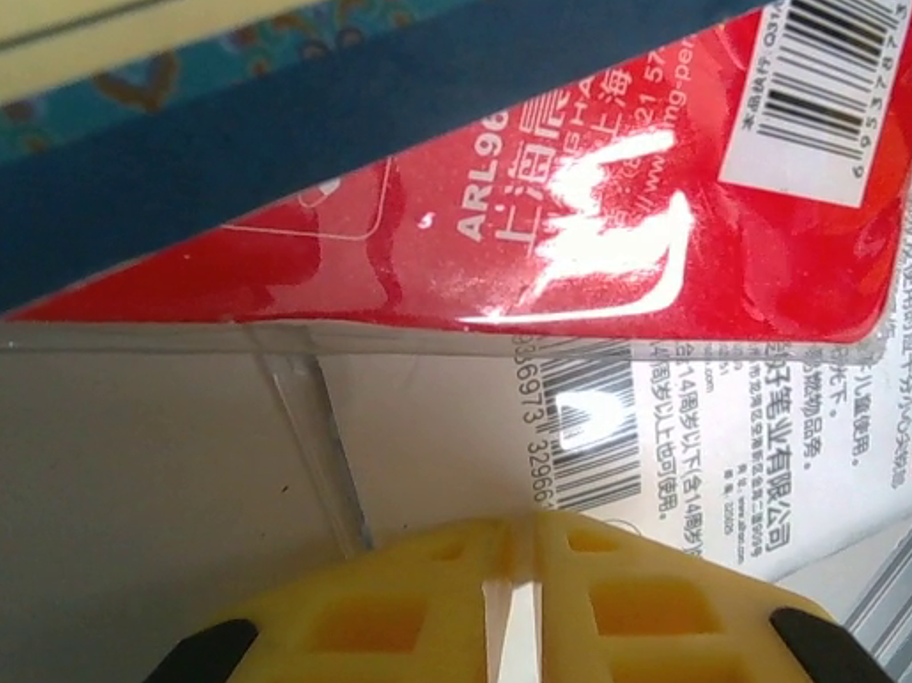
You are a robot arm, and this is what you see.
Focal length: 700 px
- how far to the red packet @ <553, 213> from the fingertips
- 5.0 centimeters
